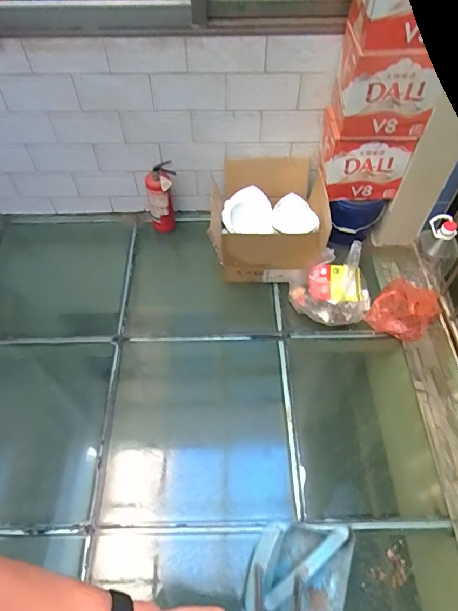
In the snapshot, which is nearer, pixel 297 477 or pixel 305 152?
pixel 297 477

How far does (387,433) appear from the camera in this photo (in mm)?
2140

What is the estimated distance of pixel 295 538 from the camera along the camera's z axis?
3.392ft

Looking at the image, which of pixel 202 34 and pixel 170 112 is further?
pixel 170 112

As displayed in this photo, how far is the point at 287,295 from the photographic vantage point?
1789 millimetres

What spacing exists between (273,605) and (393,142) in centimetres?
152.2

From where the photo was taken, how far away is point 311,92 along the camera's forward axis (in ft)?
5.389

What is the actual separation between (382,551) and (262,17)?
5.926 ft

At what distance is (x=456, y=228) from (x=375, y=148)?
43.7cm

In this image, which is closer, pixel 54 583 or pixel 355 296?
pixel 54 583

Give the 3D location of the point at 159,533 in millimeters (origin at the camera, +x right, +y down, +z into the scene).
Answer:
(-220, 719, 1298)

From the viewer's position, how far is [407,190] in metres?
1.733

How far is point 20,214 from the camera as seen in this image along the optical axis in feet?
6.767

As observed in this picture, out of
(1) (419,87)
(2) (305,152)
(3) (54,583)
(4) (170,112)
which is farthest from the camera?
(2) (305,152)

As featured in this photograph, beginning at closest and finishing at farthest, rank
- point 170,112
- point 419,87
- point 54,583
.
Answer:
point 54,583 < point 419,87 < point 170,112

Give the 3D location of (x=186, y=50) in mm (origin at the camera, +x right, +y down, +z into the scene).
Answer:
(-153, -918, 1486)

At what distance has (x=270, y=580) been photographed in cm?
95.8

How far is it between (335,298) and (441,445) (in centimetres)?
64.9

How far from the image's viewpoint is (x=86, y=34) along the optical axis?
4.495ft

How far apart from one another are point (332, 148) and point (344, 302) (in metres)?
0.603

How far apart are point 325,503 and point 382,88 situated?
4.519ft

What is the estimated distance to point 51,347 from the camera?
5.650 feet

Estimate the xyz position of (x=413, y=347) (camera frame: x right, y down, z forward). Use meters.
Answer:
(0.740, 0.170, 1.648)
